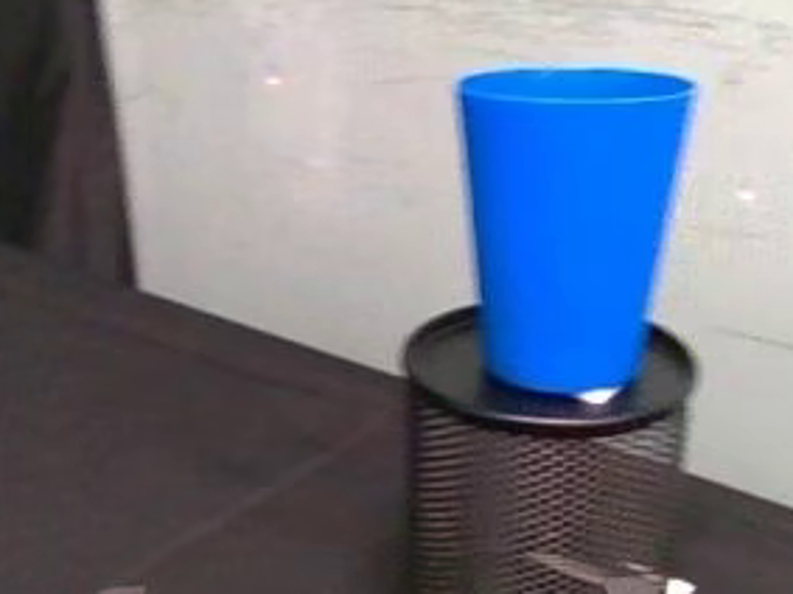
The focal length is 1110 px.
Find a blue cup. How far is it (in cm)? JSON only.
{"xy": [570, 149], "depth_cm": 27.3}
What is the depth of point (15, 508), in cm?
43.9
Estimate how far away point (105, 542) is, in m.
0.413
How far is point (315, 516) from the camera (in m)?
0.427
